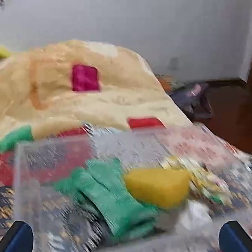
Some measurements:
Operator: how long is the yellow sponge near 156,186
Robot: I'd put the yellow sponge near 156,186 at 6.3 centimeters.
